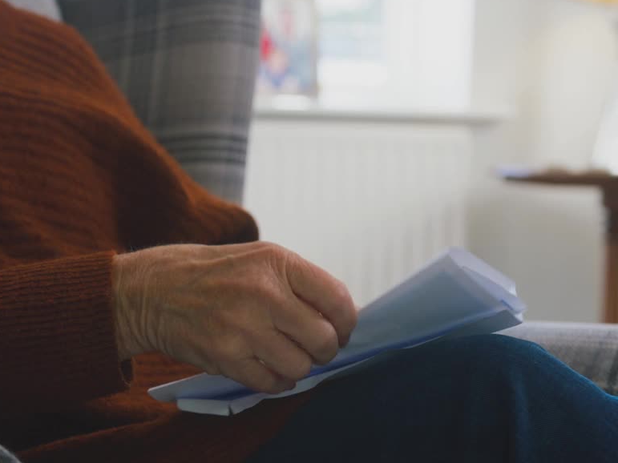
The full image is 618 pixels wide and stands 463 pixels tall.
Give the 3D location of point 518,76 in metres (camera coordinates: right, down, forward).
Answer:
(0.48, -0.35, 2.49)

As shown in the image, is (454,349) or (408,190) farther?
(408,190)

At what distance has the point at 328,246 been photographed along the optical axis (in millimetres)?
2348

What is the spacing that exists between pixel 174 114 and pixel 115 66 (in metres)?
0.10

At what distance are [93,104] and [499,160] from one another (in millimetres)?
1563

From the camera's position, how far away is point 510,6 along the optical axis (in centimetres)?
246

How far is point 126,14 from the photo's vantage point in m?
1.32

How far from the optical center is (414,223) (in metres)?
2.39

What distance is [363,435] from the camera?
65cm

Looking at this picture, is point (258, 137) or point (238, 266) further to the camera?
point (258, 137)

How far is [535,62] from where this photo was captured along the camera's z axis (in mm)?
2488

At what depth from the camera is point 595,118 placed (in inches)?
97.0

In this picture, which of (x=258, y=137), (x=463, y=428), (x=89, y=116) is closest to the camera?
(x=463, y=428)

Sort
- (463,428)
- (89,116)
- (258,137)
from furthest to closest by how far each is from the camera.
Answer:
1. (258,137)
2. (89,116)
3. (463,428)

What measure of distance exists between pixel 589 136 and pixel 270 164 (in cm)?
75

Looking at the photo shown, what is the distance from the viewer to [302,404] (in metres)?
0.71

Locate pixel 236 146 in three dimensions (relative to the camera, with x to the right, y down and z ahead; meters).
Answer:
(-0.09, -0.10, 1.30)

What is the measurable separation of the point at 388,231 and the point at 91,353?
5.71ft

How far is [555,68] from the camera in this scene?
8.09 ft

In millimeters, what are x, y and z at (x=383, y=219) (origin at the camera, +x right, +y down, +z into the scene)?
(162, -25, 2367)

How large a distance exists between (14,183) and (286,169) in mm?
1364

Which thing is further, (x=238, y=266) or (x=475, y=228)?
(x=475, y=228)

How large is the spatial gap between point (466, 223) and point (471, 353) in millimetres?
1832
